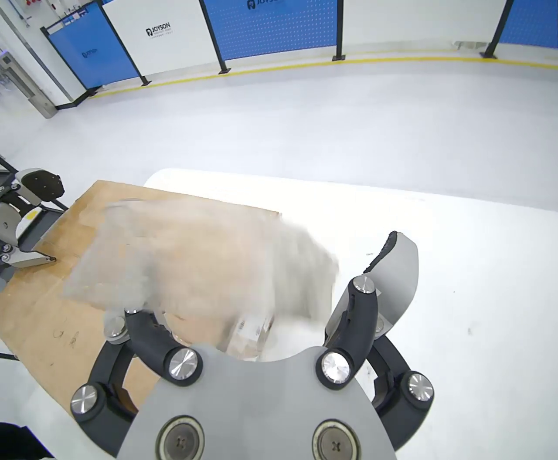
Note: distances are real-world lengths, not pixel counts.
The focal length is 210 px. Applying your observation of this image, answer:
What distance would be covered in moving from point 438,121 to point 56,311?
2004mm

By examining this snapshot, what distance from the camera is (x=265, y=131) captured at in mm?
1743

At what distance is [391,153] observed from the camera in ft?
4.289

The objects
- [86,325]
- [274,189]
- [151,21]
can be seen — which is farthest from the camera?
[151,21]

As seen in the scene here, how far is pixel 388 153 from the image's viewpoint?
4.318ft

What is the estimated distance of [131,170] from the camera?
179.0 centimetres

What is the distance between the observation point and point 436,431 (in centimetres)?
20.9

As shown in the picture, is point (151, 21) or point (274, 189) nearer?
point (274, 189)

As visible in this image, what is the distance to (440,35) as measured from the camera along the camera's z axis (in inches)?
67.30

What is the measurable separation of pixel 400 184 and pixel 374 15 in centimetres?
183.8

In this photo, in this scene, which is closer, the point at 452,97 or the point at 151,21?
the point at 452,97

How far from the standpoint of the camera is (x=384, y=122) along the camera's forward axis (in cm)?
147.7

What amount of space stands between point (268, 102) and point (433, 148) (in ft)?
4.772

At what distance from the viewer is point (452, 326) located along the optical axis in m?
0.261

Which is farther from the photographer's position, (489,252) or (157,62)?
(157,62)

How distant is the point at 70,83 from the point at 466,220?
4918 mm

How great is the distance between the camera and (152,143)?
1992 millimetres

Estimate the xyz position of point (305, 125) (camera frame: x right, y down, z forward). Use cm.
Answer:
(30.9, -79.6, 166.7)

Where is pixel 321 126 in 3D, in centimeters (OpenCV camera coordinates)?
(42.4, -75.6, 160.6)

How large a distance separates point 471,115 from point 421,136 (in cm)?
44.5

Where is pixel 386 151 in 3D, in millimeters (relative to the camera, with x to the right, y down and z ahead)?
(780, -475, 1327)

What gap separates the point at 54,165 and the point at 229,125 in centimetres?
195.9

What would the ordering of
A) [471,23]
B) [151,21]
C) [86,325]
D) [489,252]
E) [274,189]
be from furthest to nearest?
[151,21] → [471,23] → [274,189] → [489,252] → [86,325]
